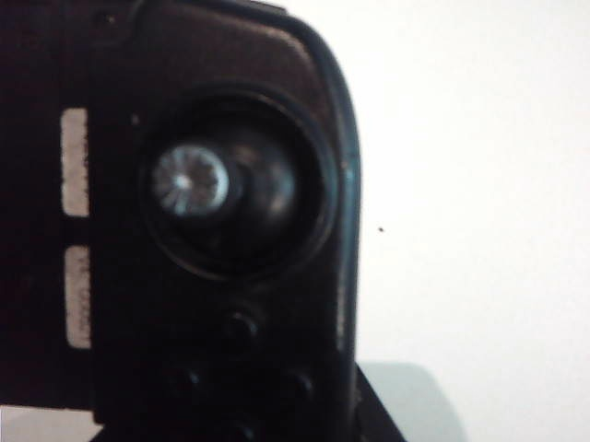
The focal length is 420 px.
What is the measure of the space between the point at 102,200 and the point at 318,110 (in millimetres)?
41

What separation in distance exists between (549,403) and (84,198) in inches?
4.77

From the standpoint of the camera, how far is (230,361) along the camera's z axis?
7.3cm

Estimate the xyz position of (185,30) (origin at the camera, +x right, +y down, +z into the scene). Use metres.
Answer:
(-0.019, -0.032, 0.070)

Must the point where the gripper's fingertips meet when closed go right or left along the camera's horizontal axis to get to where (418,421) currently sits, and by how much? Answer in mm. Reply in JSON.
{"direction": "right", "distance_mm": 41}

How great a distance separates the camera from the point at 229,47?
70 mm

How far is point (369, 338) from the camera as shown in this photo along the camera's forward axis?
110 mm

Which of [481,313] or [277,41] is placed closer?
[277,41]

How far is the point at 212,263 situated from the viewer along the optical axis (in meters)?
0.07

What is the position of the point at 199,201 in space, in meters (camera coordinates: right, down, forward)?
(-0.016, -0.003, 0.068)

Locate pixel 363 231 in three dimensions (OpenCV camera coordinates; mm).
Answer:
(16, 3, 104)

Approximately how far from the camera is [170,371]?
7.4 cm

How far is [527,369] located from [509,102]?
0.07 m

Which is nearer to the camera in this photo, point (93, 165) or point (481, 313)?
point (93, 165)

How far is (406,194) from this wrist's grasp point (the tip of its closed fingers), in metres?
0.06

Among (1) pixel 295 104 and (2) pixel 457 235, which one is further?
(2) pixel 457 235

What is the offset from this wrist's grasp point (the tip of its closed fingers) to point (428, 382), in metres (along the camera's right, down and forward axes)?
(0.043, 0.006, 0.015)

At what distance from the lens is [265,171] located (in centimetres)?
7.0

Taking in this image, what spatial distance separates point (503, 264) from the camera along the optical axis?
10.3 centimetres

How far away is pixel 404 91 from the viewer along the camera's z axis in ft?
0.32

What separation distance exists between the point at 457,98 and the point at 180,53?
61 millimetres

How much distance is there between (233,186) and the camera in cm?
6.8

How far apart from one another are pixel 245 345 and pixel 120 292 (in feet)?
0.08
